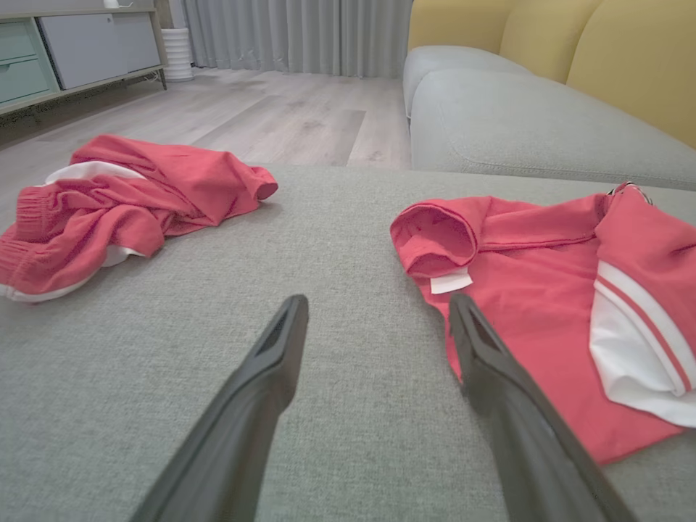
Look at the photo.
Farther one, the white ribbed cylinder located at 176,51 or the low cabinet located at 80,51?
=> The more distant is the white ribbed cylinder.
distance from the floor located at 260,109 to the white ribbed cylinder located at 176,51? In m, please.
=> My estimate is 1.190 m.
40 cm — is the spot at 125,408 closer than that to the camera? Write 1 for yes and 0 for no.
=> 1
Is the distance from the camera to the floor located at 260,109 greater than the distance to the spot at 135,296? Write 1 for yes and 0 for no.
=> 1
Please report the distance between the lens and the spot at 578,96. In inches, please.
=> About 39.2 in.
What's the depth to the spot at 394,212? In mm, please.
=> The spot at 394,212 sits about 317 mm away.
